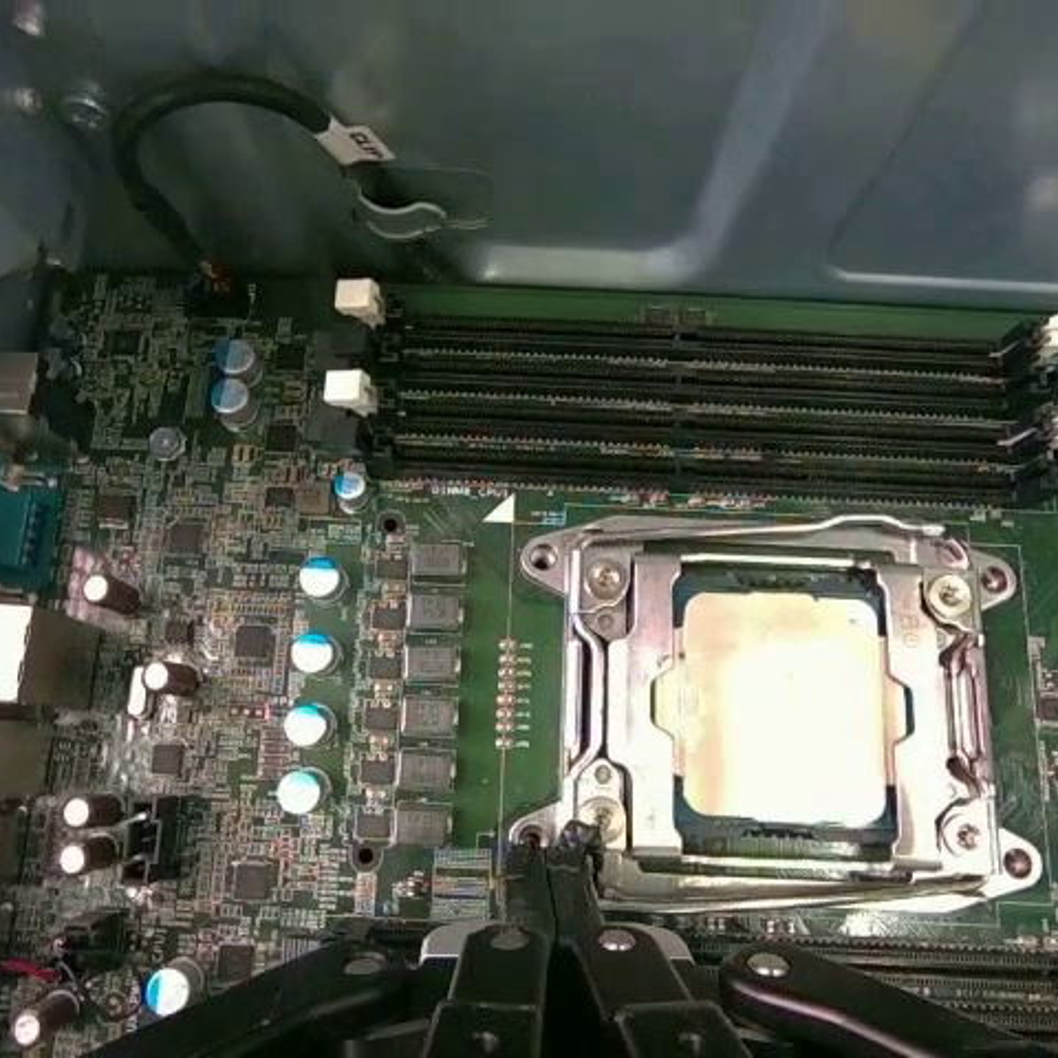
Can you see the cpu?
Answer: Yes
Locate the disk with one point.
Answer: I can't spot any disk.
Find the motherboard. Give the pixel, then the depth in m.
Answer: (232,664), 0.179 meters
